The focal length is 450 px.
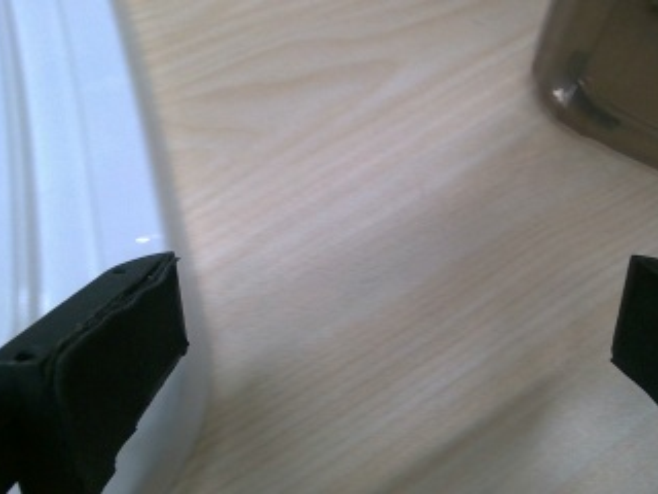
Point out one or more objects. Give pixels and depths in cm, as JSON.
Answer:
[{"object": "lid", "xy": [27, 186], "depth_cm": 14.1}]

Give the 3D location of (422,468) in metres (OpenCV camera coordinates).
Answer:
(0.023, 0.054, 0.107)

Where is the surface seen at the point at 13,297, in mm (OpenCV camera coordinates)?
(-87, 14, 129)

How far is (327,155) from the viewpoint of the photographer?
0.146m

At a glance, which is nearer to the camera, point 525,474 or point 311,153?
point 525,474

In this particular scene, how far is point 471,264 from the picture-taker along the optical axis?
0.129m

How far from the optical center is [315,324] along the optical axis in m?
0.124

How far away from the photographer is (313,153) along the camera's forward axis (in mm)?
147

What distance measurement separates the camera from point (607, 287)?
124 millimetres

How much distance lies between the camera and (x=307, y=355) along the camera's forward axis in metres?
0.120

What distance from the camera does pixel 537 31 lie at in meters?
0.167

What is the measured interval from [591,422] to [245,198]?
0.115 meters

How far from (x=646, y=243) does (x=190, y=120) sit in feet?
0.497

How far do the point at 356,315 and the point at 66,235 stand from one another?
0.088 meters

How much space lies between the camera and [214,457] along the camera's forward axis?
0.365ft

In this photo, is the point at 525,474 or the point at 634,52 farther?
the point at 634,52

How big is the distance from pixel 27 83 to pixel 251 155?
0.081 meters

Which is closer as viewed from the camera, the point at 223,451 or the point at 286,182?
the point at 223,451
